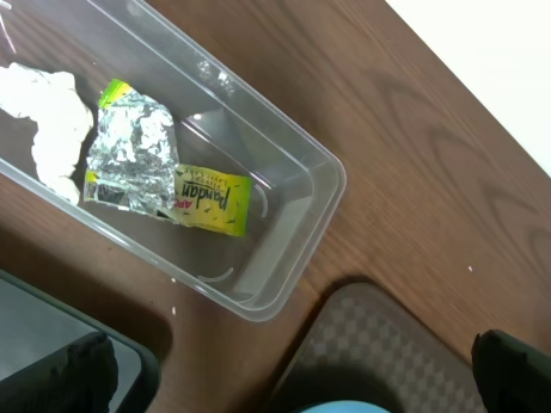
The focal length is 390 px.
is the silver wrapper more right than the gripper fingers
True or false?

False

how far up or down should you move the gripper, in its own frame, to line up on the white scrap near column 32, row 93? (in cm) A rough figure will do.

3 centimeters up

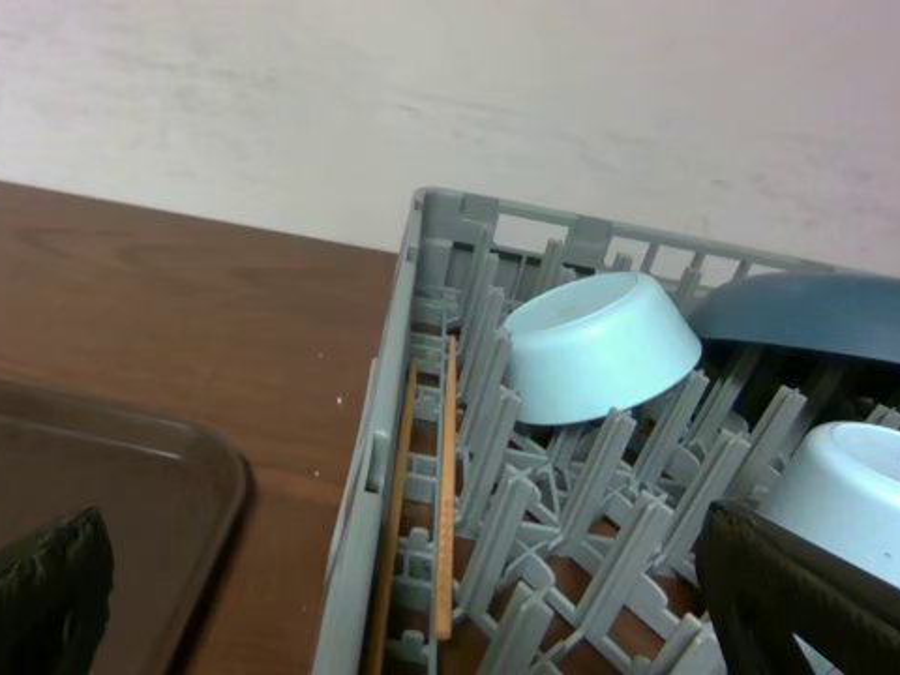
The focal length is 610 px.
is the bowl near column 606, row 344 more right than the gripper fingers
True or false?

True

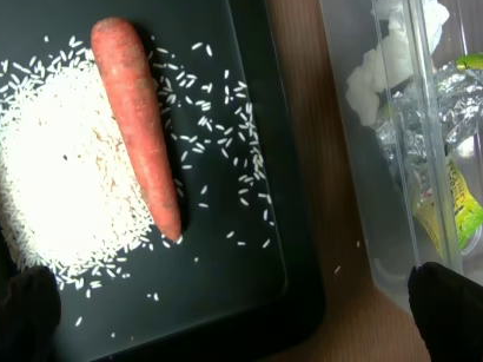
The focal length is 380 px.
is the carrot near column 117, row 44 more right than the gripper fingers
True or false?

False

